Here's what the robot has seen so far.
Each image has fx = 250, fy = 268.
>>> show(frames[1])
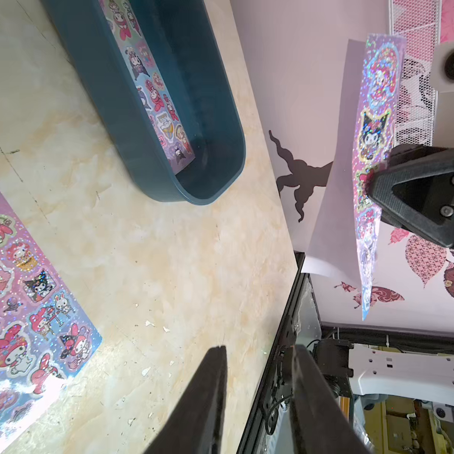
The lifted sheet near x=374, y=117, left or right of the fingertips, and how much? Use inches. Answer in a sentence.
The lateral move that lines the hand up with the lifted sheet near x=374, y=117 is 2.8 inches to the right.
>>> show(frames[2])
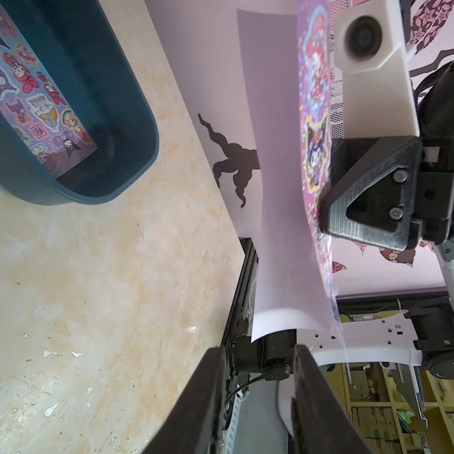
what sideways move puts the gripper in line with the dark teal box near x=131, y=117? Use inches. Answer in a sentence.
With respect to the gripper tips, the lateral displacement of the dark teal box near x=131, y=117 is 5.7 inches to the left.
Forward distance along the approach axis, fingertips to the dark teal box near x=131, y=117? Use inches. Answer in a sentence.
The axial distance from the jaws to the dark teal box near x=131, y=117 is 10.1 inches.
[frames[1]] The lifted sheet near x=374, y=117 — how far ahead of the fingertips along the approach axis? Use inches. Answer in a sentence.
The forward offset of the lifted sheet near x=374, y=117 from the gripper's fingertips along the gripper's pointing direction is 3.8 inches.
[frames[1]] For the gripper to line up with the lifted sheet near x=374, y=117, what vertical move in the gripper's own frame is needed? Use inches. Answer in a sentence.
Aligning the fingers with the lifted sheet near x=374, y=117, as seen in the wrist camera, takes a vertical move of 2.7 inches up.
